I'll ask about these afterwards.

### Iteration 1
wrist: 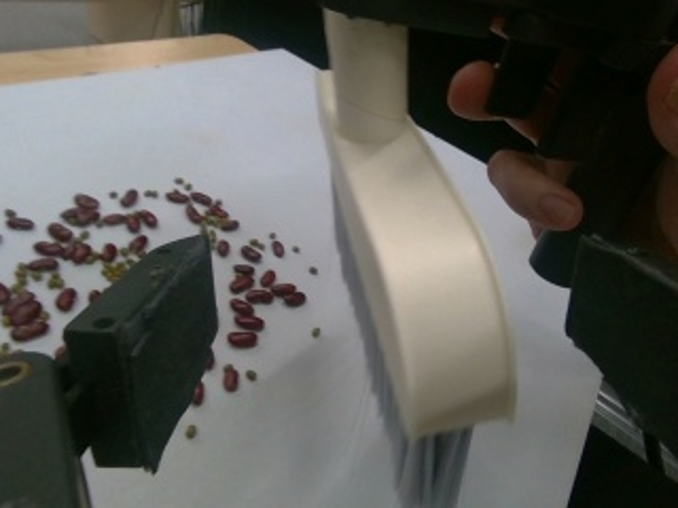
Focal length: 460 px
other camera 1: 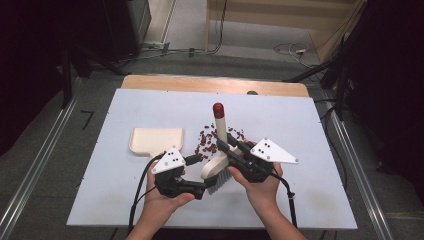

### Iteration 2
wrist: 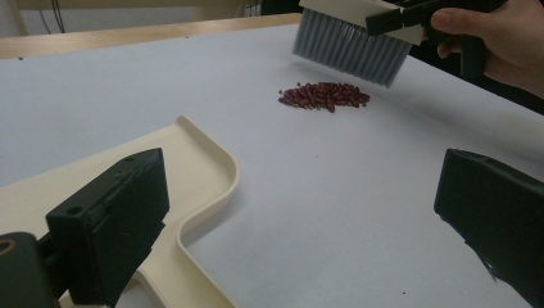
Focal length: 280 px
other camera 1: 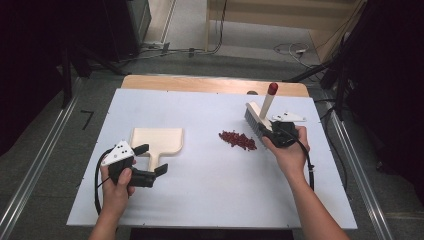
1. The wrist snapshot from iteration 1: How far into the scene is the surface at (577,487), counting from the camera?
25 centimetres
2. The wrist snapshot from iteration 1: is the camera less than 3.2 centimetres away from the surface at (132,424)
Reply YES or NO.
NO
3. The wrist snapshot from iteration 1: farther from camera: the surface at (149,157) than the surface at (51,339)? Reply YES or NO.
YES
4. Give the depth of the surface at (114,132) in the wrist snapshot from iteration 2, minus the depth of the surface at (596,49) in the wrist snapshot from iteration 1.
14 centimetres
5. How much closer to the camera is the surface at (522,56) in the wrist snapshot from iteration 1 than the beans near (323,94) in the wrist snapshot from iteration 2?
22 centimetres
